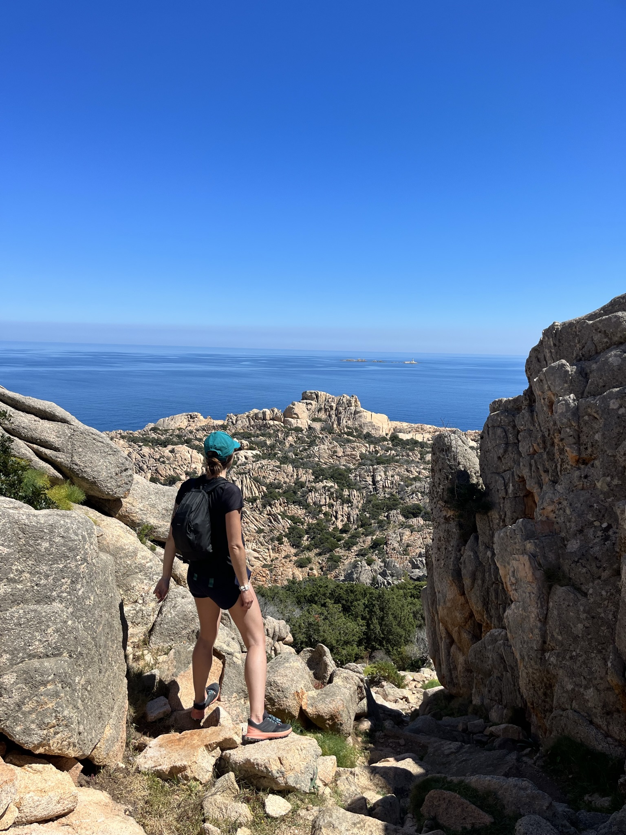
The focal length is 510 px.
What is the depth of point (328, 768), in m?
4.926
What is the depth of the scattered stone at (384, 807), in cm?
495.7
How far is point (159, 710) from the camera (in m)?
5.672
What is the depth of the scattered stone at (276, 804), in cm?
417.6
